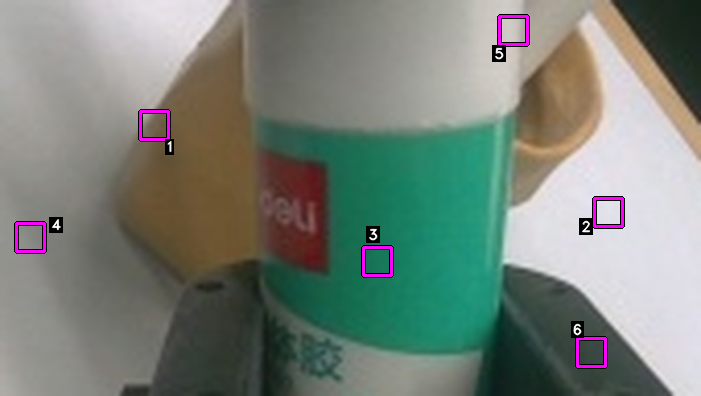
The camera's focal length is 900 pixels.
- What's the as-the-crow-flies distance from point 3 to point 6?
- 21 millimetres
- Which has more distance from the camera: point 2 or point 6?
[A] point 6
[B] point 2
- B
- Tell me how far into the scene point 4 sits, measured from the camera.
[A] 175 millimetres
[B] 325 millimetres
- A
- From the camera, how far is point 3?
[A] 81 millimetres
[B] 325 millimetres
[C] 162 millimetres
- A
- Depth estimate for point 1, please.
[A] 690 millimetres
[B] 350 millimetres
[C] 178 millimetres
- C
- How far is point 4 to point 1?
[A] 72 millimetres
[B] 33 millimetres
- B
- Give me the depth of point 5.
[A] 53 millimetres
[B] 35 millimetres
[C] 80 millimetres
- C
